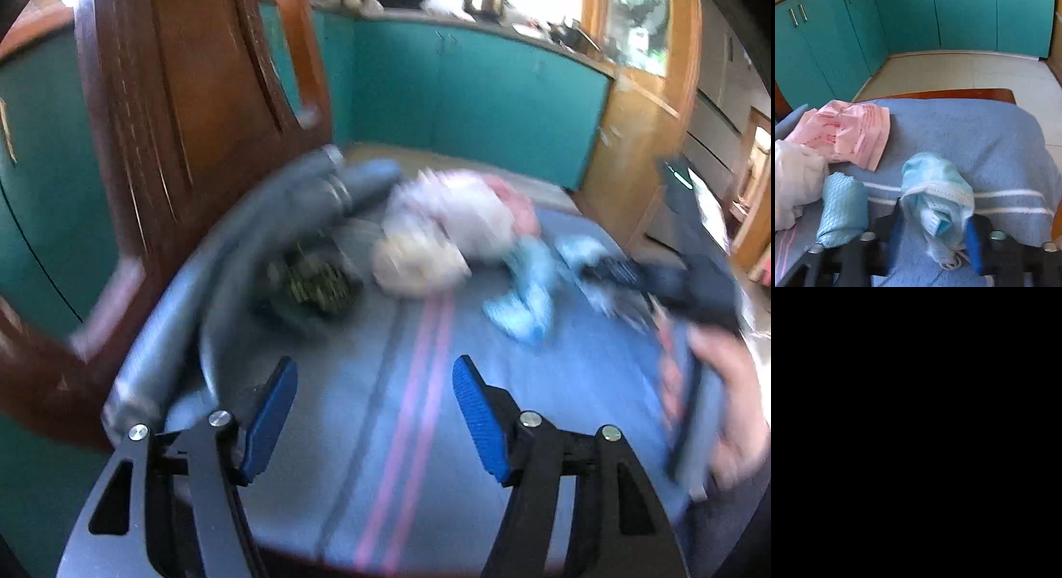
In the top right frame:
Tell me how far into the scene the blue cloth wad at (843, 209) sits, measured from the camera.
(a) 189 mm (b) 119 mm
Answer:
b
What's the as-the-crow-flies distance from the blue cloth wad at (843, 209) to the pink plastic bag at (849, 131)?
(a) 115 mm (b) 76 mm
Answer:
b
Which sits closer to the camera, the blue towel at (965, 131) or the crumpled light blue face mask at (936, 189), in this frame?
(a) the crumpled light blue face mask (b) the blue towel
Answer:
a
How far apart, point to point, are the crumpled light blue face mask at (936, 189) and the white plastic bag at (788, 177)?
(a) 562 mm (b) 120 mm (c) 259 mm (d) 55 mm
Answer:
b
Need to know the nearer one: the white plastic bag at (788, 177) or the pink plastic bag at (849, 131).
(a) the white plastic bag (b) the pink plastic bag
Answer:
a
